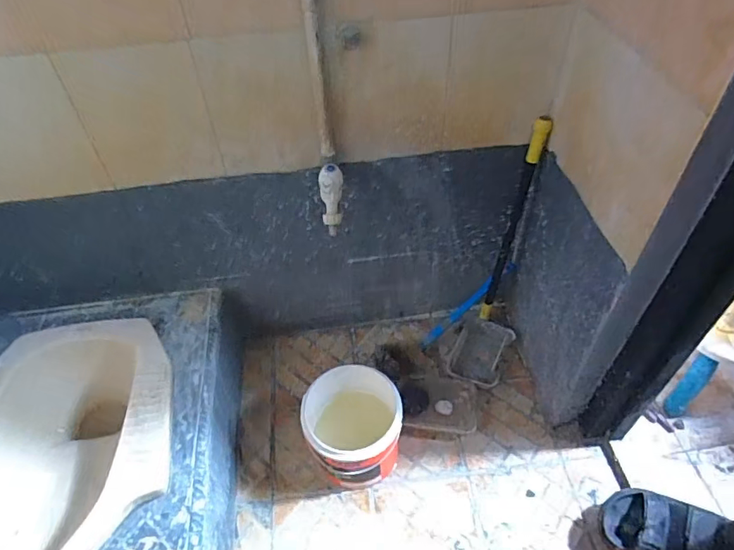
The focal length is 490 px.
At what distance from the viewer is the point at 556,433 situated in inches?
39.94

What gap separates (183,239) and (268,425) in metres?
0.43

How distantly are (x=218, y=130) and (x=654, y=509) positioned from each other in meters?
0.97

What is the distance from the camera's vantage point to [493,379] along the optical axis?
1.12 metres

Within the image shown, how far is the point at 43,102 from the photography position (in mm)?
739

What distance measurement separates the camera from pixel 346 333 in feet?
3.98

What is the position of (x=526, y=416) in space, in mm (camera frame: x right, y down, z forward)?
(341, 303, 1051)

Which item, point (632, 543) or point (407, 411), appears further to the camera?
point (407, 411)

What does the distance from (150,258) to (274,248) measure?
24.8cm

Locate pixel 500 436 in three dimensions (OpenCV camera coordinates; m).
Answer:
(0.280, 0.339, 1.027)

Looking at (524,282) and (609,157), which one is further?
(524,282)

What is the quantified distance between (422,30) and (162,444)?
78.5 centimetres

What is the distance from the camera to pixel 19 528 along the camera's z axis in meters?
0.78

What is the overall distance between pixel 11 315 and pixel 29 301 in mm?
51

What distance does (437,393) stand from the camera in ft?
3.51

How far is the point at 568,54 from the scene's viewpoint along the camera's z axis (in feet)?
2.56

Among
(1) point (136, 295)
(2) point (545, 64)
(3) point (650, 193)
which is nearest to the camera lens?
(3) point (650, 193)

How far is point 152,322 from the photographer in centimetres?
99.8

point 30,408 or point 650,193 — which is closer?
point 650,193

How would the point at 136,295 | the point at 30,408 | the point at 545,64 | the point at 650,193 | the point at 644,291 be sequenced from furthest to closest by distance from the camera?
the point at 136,295 → the point at 30,408 → the point at 545,64 → the point at 644,291 → the point at 650,193

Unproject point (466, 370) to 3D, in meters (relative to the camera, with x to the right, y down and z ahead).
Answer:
(0.227, 0.218, 1.116)

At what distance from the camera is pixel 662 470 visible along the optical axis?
0.95 m

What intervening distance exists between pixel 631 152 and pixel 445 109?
0.30 meters
